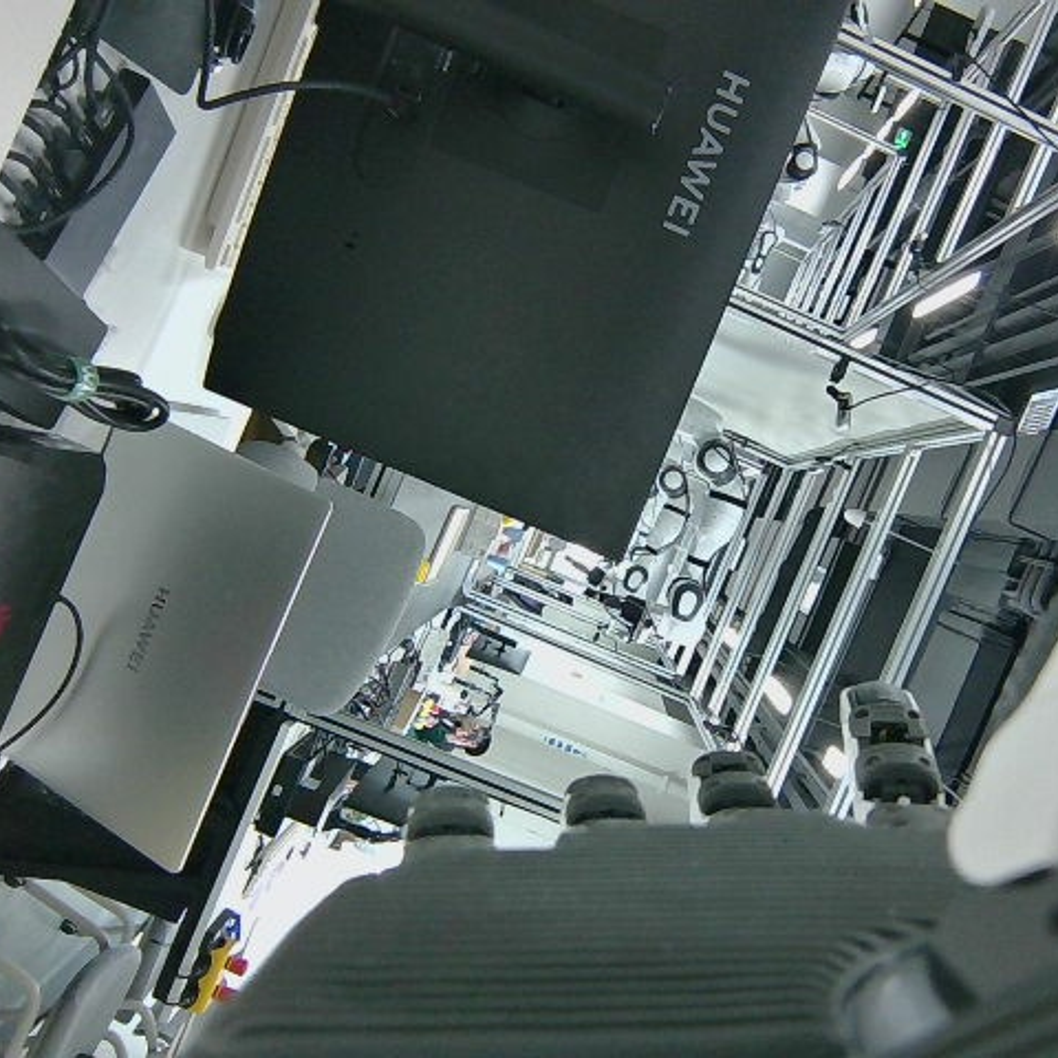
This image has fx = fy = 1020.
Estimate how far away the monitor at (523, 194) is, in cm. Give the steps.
Actual span ≈ 31.3 cm
Opposite edges: (295, 101), (734, 280)
Span in pixels = √((734 − 295)² + (280 − 101)²) = 474 px
Depth = focal length × actual span ÷ span in pixels = 1020 × 31.3 ÷ 474 = 67.4 cm
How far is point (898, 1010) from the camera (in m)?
0.08
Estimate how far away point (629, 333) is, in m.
0.67
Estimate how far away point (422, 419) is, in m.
0.69
